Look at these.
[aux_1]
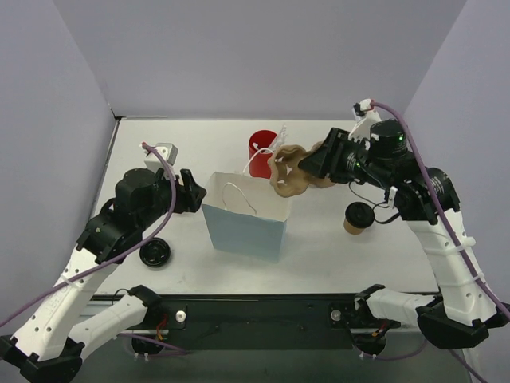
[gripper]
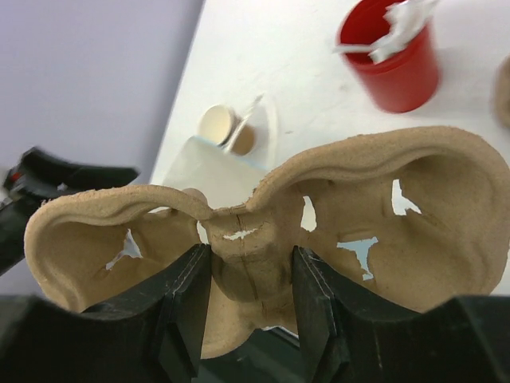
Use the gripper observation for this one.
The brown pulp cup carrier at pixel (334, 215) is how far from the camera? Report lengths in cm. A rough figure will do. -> About 15 centimeters.
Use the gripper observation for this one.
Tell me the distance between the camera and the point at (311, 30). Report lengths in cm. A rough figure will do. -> 62 centimeters or so.
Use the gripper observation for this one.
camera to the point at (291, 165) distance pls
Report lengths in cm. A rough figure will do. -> The camera is 12 centimeters from the point at (291, 165).
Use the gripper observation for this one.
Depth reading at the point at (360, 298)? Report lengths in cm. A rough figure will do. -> About 8 centimeters from the camera.
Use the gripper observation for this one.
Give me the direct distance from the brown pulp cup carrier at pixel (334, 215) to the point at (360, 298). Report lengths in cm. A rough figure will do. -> About 8 centimeters, straight-line.
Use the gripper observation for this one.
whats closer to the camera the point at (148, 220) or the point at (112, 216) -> The point at (112, 216), it seems.
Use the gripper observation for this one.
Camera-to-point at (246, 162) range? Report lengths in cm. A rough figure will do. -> 67 centimeters, roughly.
